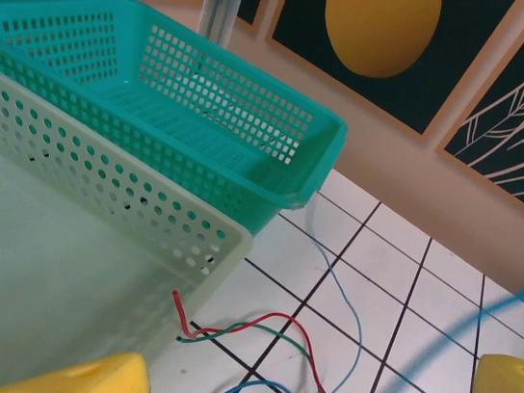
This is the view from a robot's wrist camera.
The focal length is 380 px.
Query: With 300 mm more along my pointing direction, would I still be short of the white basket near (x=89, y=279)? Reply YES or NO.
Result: NO.
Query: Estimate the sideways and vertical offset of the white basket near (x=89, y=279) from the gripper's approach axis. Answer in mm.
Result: The gripper should go 179 mm left and 98 mm down.
